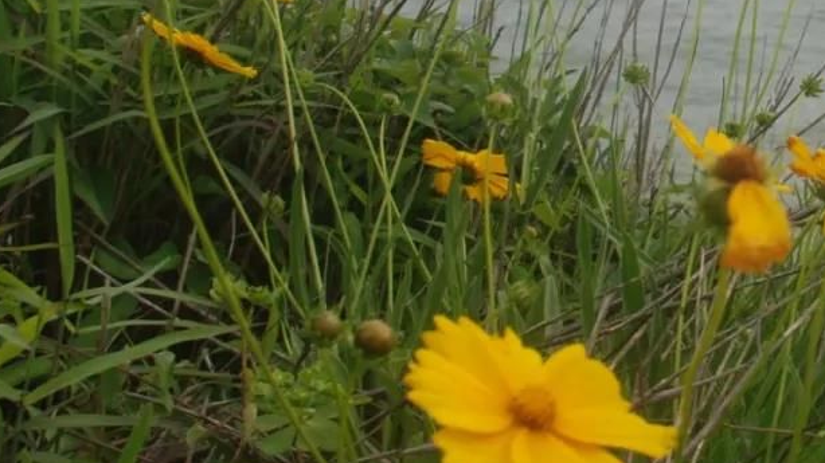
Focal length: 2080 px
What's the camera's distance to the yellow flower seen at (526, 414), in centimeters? Approx. 42.1 cm
